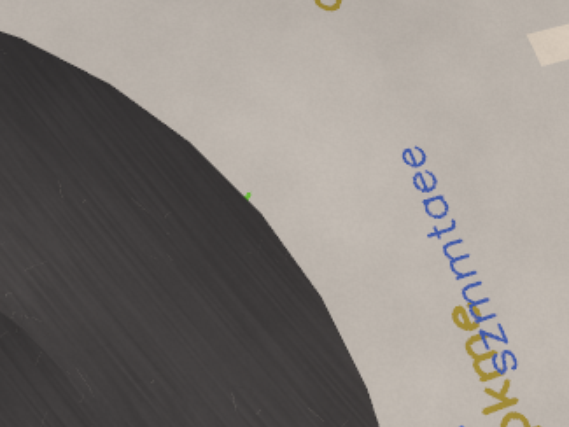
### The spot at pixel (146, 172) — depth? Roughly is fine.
Around 0.26m.

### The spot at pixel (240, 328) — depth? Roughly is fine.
Around 0.25m.

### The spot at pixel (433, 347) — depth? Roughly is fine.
Around 0.27m.

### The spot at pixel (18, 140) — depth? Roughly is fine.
Around 0.25m.

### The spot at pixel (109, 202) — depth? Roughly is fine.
Around 0.25m.

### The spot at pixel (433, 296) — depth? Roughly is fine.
Around 0.28m.

